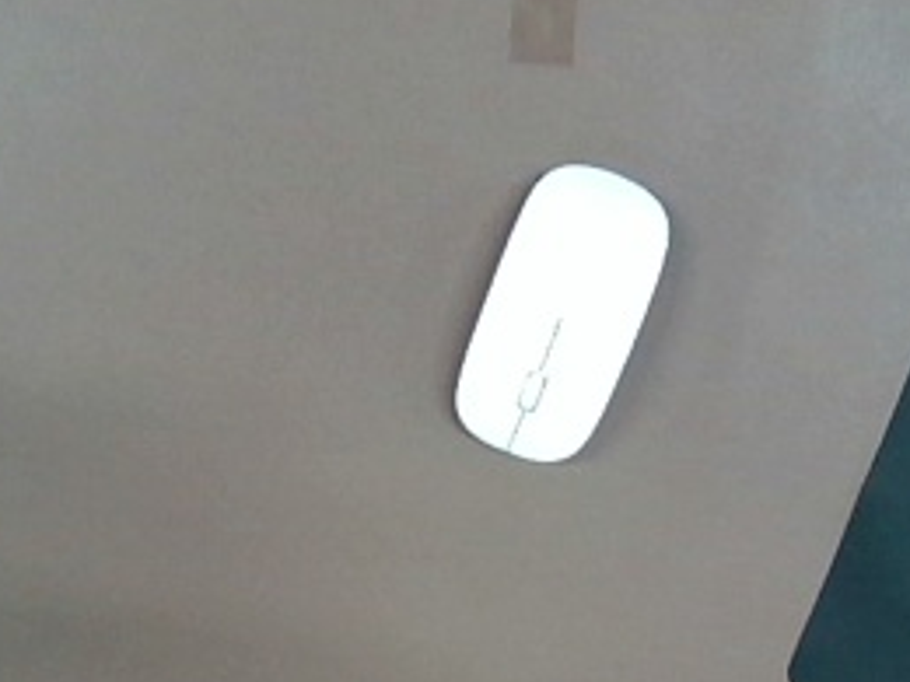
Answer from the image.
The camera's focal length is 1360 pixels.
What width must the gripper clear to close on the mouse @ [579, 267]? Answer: 58 millimeters
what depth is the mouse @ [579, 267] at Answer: It's 516 millimeters away.
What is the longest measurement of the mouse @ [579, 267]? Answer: Around 112 millimeters long.
